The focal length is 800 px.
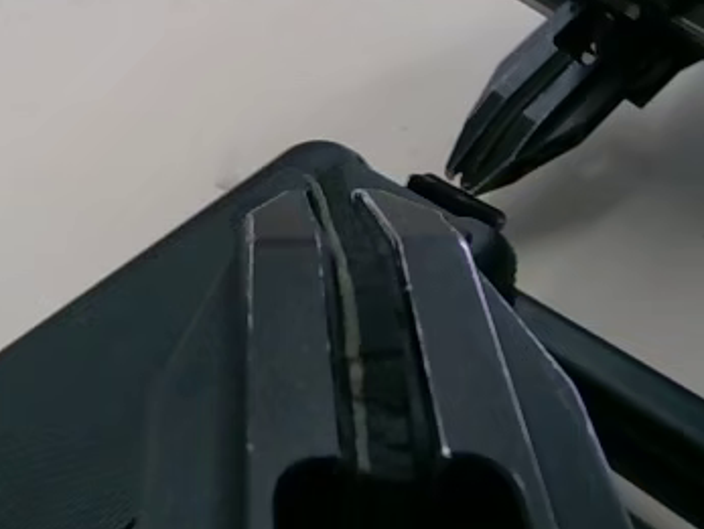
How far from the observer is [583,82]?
271 millimetres

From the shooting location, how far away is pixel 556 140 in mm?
271

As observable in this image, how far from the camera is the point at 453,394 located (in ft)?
0.200

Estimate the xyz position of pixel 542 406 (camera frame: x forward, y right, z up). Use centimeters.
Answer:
(6.2, 1.4, -1.1)

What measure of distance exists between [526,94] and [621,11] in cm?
3.9

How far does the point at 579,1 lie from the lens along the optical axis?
0.275 m

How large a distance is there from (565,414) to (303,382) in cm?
2.0

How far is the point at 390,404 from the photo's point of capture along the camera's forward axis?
0.061m

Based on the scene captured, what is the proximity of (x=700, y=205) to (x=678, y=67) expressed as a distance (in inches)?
2.11

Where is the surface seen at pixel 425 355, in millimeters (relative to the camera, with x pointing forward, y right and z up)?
(63, 6, -7)

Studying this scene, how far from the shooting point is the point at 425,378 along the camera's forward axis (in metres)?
0.062

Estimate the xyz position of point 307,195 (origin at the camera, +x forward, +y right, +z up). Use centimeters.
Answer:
(10.1, -0.6, 0.9)

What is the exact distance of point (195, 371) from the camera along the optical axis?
0.065 metres

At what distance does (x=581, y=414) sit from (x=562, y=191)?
25.7cm

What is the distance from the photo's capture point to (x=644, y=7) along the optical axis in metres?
0.259

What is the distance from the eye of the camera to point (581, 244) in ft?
0.937
